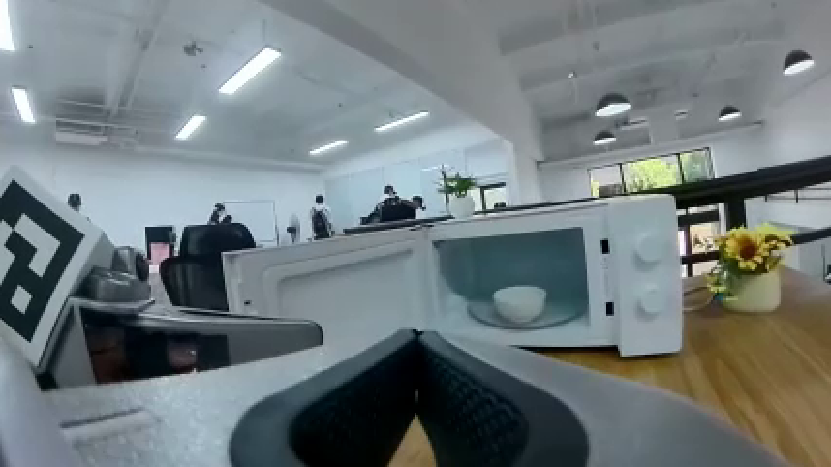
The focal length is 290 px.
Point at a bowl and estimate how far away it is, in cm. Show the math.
Location: (520, 305)
Edge pixels: (494, 304), (545, 304)
Size in the image = 545 − 494 = 51 px
Real size ≈ 9.3 cm
Depth = focal length × real size / size in the image = 290 × 9.3 / 51 = 52.9 cm
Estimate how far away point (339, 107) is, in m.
5.200
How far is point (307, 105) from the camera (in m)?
4.935
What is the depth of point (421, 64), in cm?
218.0
